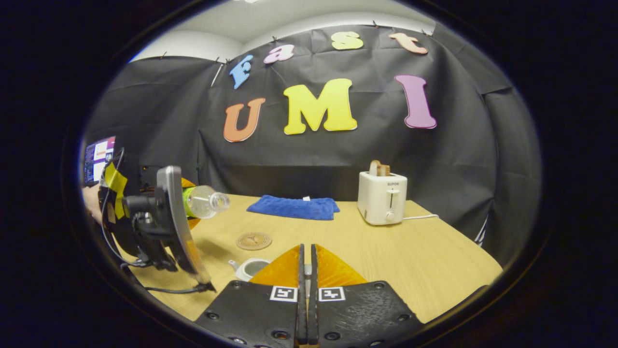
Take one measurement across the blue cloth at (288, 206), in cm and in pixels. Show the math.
True size ≈ 37.8 cm
Opposite edges: (251, 205), (339, 209)
Apparent size = √((339 - 251)² + (209 - 205)²) = 88 px
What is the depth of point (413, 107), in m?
0.476
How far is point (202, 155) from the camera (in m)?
1.021
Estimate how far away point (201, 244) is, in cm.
33.1
